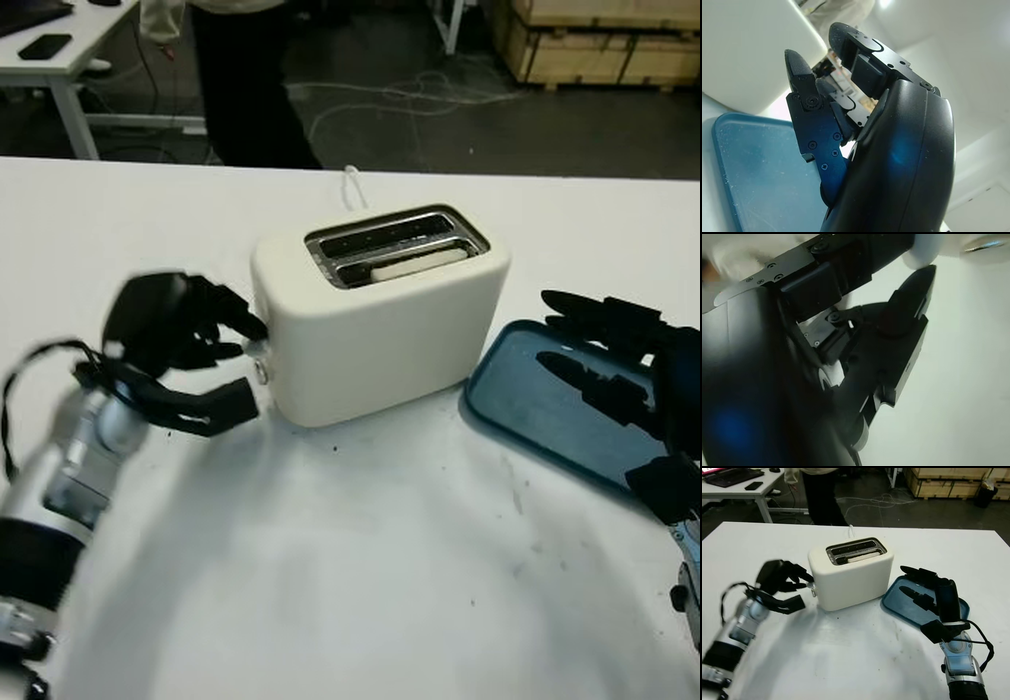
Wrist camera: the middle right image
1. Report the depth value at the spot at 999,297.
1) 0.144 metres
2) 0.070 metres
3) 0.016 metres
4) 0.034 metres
1)
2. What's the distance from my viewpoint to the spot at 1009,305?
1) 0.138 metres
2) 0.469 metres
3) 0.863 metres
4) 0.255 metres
1)
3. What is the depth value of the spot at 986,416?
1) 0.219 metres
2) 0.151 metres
2)
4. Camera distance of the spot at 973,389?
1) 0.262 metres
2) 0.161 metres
2)
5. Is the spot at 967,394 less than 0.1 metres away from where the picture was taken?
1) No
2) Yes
1)
